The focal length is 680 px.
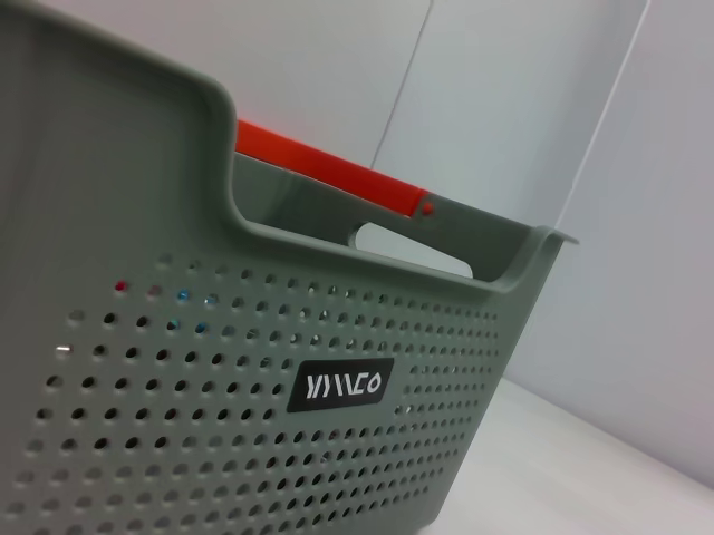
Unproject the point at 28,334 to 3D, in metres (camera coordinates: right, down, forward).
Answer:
(-0.086, 0.017, 0.184)

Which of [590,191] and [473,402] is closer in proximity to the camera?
[473,402]

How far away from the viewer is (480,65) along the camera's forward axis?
0.68 m

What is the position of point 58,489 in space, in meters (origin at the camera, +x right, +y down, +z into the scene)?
(-0.088, 0.066, 0.207)

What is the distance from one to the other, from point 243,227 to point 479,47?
1.734 feet

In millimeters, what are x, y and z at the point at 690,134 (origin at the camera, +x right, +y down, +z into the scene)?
(411, -166, 829)

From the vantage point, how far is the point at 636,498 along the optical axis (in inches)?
24.63

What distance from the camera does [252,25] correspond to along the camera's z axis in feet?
1.58

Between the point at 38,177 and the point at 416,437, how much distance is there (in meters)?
0.23

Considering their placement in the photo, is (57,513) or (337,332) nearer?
(57,513)

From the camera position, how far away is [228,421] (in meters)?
0.24

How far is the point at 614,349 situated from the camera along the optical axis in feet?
2.82

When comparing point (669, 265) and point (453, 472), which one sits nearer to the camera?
point (453, 472)

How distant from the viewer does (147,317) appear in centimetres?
20.5

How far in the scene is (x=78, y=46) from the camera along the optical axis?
16.3 centimetres

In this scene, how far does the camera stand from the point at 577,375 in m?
0.88

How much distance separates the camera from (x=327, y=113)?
0.56m

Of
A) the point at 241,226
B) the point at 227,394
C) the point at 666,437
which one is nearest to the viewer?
the point at 241,226

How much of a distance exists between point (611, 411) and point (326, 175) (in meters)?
0.53

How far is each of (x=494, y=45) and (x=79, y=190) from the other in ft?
1.93

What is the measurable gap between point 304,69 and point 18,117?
383mm

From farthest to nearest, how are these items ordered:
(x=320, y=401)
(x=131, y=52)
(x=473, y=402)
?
1. (x=473, y=402)
2. (x=320, y=401)
3. (x=131, y=52)

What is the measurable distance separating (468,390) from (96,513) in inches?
8.08
